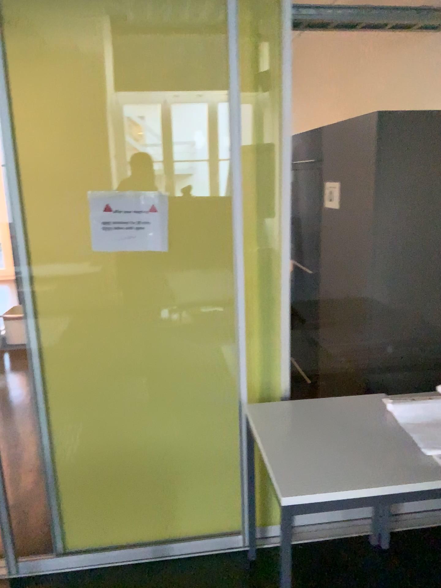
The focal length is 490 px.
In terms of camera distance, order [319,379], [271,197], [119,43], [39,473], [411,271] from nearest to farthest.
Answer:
1. [119,43]
2. [271,197]
3. [411,271]
4. [39,473]
5. [319,379]

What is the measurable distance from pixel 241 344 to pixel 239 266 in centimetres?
33

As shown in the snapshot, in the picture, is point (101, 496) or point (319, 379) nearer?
point (101, 496)

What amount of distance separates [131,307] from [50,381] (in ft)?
1.47

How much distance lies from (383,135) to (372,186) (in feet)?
0.71

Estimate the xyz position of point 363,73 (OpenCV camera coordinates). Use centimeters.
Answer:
(104, -155, 356)

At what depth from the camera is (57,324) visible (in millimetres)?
1938

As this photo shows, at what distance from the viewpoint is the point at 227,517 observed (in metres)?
2.25

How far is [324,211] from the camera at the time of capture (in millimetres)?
2758

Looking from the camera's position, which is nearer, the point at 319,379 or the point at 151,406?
the point at 151,406

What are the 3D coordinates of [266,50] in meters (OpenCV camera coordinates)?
(0.17, -0.88, 1.82)

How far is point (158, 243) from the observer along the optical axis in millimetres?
1906

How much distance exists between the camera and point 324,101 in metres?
4.28

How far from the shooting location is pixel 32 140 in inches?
70.0

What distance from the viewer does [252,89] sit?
1.85 metres

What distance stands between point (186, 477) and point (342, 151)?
1.73 m

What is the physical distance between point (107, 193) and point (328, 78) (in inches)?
122

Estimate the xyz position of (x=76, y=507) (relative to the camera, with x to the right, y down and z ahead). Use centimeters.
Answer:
(-62, 96, 213)

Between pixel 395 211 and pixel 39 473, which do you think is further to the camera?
pixel 39 473

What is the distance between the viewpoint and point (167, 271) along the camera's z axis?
6.40 feet

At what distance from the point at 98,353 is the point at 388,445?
1141 mm

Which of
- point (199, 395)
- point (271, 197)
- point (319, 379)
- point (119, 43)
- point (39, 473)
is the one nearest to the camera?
point (119, 43)

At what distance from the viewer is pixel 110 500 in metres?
2.15
